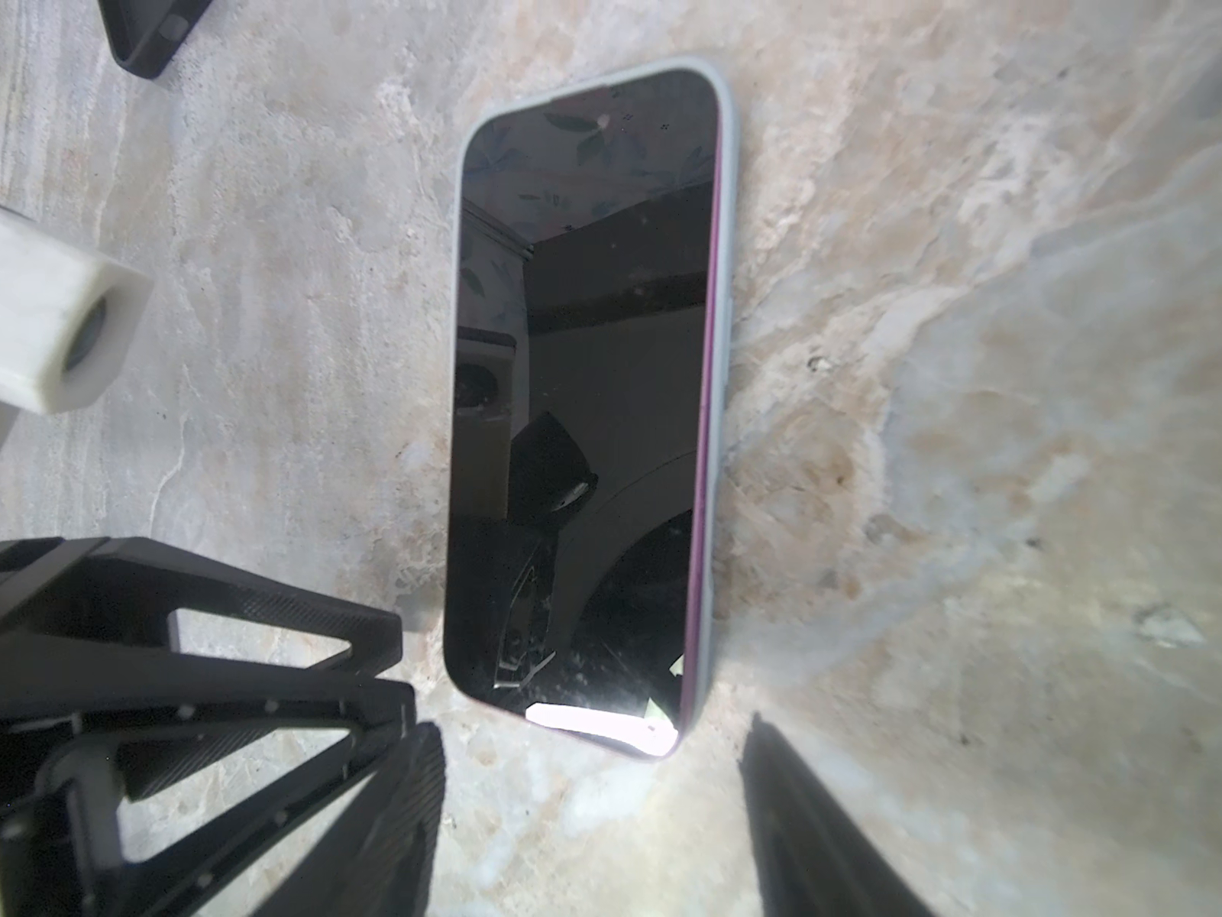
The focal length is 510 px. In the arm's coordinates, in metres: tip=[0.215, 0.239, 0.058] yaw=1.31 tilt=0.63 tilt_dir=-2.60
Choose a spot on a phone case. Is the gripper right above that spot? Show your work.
Phone case: pixel (724, 318)
Going straight down, the gripper lands at: (661, 664)
Error right in the image ≈ 0.015 m
Error up in the image ≈ 0.080 m
Image right, in the arm's axes = (cos(yaw), sin(yaw)) = (cos(1.31), sin(1.31)) = (0.258, 0.966)
Image up, in the arm's axes = (-sin(yaw), cos(yaw)) = (-0.966, 0.258)
Move = error right × image right + error up × image up = 0.015 × (0.258, 0.966) + 0.080 × (-0.966, 0.258) = (-0.073, 0.035) m
Goal = tip + move = (0.215, 0.239) + (-0.073, 0.035) = (0.142, 0.274) m
Length of the move = √((-0.073)² + 0.035²) = 0.081 m
Lined up (within 0.02 m)? 0.081 ≥ 0.02, so no
